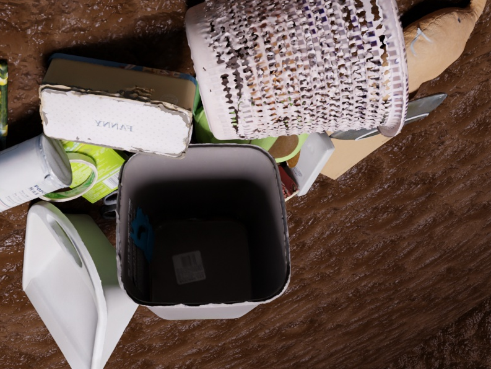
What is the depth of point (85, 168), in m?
0.750
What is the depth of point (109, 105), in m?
0.602
